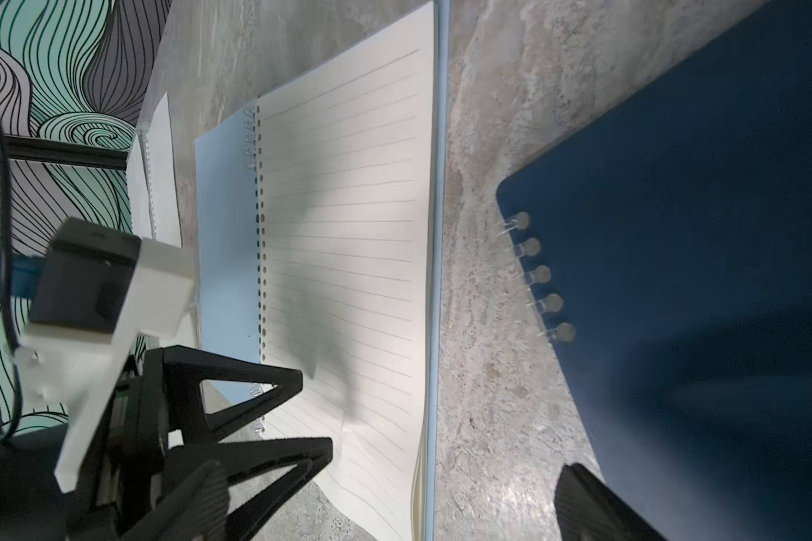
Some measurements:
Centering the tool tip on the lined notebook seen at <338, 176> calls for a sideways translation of 2.8cm to the left.
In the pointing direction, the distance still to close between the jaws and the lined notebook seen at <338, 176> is 15.7cm.
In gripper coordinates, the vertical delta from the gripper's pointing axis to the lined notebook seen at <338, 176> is 4.0cm up.
